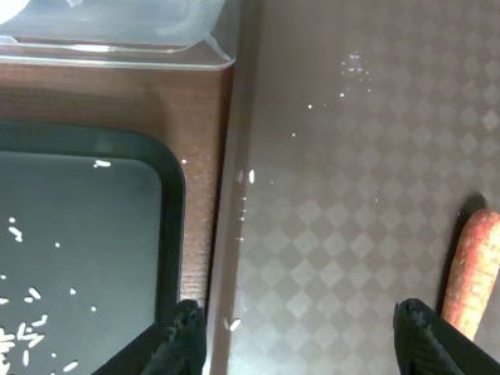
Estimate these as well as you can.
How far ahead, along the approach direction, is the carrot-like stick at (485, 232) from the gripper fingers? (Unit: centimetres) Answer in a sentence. Along the tool axis, the carrot-like stick at (485, 232) sits beyond the tool tip by 13.4cm.
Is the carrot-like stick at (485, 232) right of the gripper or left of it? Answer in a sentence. Horizontally, the carrot-like stick at (485, 232) is offset from the gripper to the right.
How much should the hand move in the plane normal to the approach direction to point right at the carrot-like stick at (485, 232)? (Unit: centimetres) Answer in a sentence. To center the carrot-like stick at (485, 232) on the tool axis, the gripper moves 11.4cm right and 6.6cm down.
